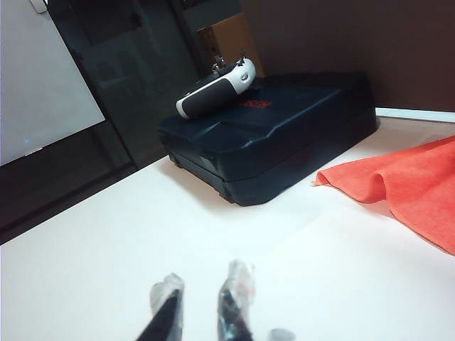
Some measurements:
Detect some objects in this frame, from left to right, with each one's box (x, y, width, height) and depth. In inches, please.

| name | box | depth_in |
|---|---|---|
| whiteboard | [0, 0, 105, 165] | 80.6 |
| dark blue tool case | [159, 73, 219, 133] | 16.1 |
| white black game controller | [176, 56, 80, 63] | 22.1 |
| cardboard box | [198, 13, 67, 64] | 95.8 |
| red cloth | [314, 135, 141, 120] | 13.0 |

